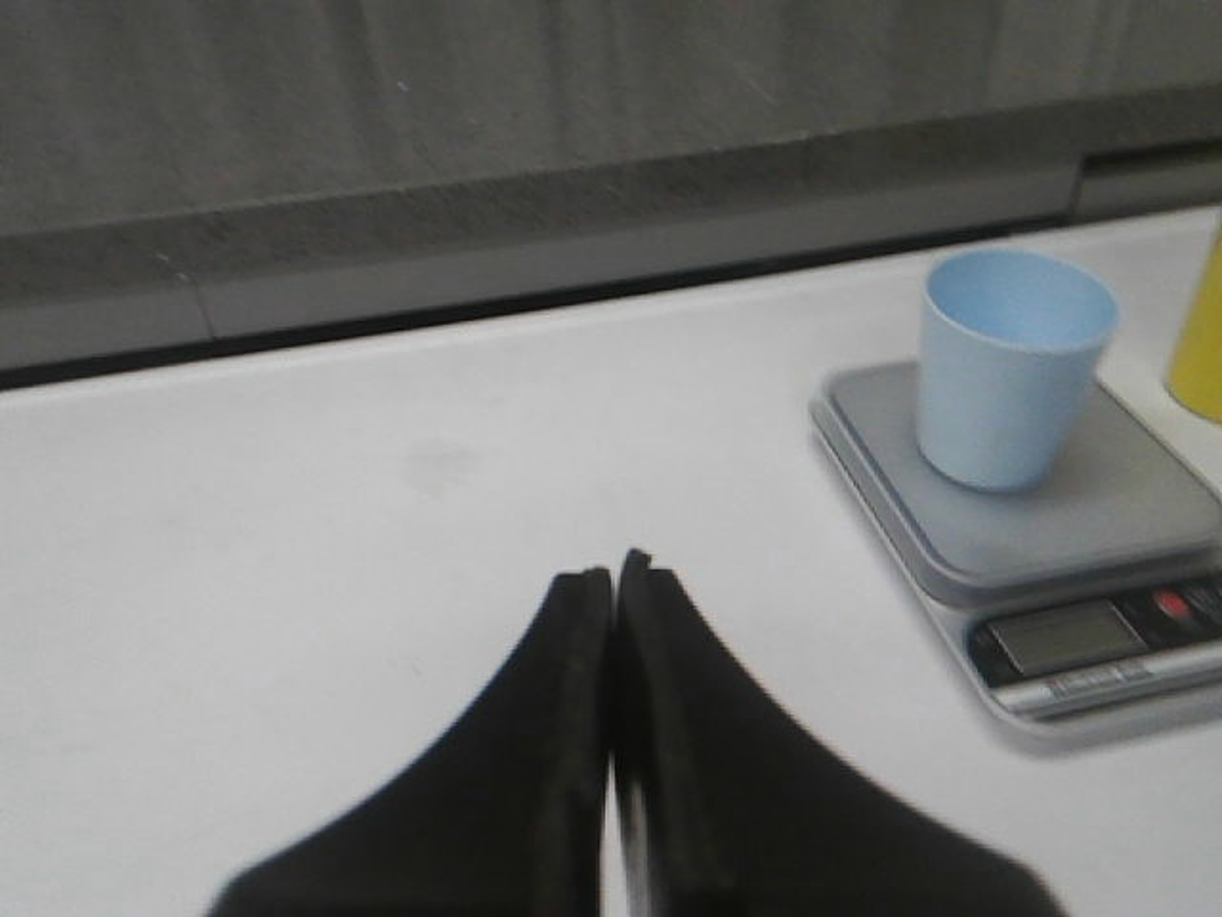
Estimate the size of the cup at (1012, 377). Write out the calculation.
True span ≈ 10.5 cm
Opposite edges: (1000, 491), (1027, 251)
Span in the image = √((1027 − 1000)² + (491 − 251)²) = 242 px
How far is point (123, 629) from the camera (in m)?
0.414
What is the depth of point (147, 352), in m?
0.572
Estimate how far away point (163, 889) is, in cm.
32.4
